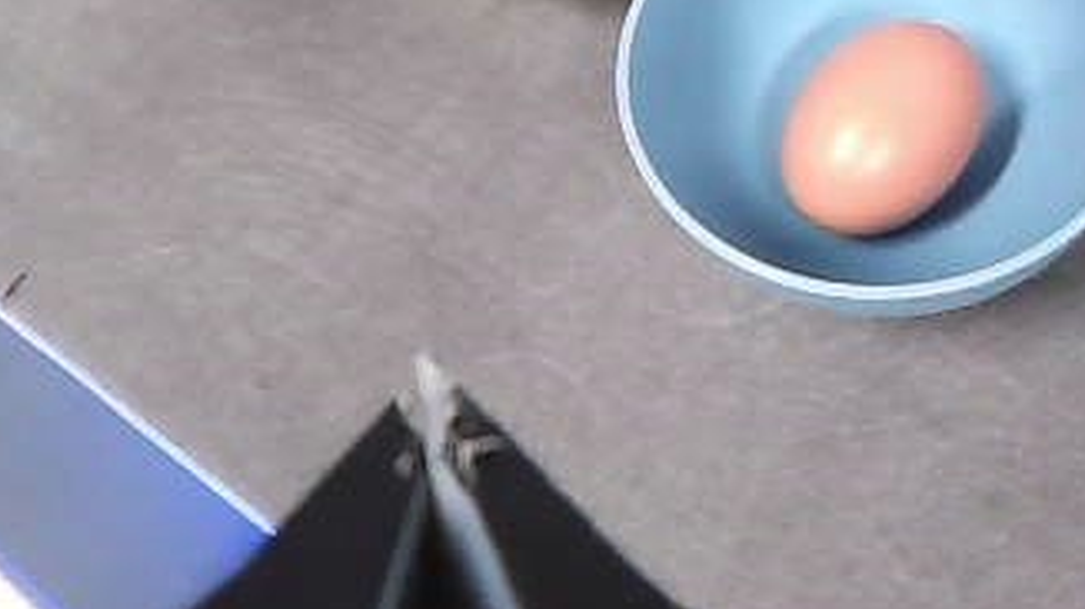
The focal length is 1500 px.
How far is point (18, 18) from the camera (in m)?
0.501
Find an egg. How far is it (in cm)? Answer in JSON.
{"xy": [886, 118], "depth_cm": 35.7}
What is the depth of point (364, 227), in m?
0.429
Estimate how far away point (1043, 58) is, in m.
0.371
